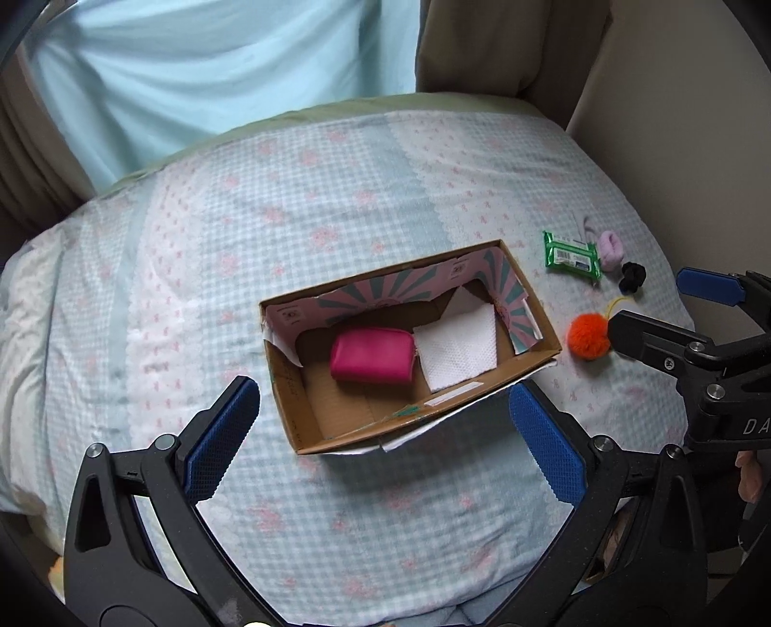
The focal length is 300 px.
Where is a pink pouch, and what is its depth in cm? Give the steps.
Position in the image: (370, 353)
Edge pixels: (330, 353), (414, 357)
Apparent size = sqrt((414 - 330)**2 + (357 - 353)**2) = 84 px
Physical size ~ 10.1 cm
Depth = focal length * physical size / apparent size = 300 * 10.1 / 84 = 36.1 cm
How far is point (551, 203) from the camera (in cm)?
52.0
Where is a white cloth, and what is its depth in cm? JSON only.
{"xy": [456, 347], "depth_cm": 38.4}
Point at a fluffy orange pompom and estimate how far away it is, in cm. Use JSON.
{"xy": [587, 333], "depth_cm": 35.6}
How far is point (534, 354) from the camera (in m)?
0.34
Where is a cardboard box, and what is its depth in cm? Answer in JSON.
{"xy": [325, 414], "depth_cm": 35.1}
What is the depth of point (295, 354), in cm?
36.2
